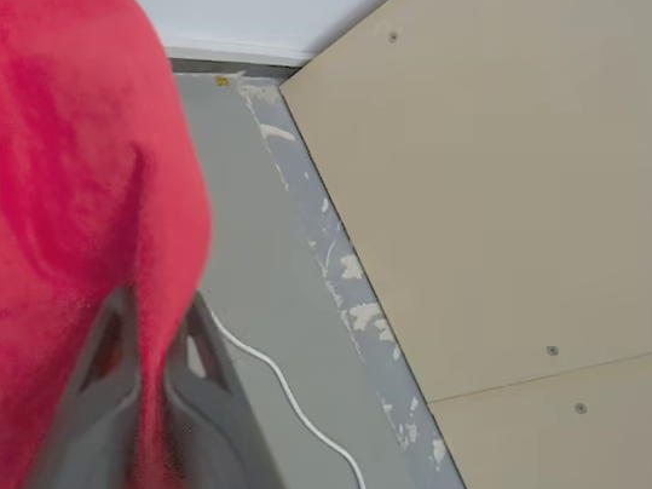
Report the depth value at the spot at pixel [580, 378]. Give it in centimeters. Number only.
91.8
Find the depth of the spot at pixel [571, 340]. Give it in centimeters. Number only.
91.3
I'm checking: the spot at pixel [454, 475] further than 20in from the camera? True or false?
True
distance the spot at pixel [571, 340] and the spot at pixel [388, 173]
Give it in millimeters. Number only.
360
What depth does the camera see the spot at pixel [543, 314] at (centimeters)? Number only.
93.2
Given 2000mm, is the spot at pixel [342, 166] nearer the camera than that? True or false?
True
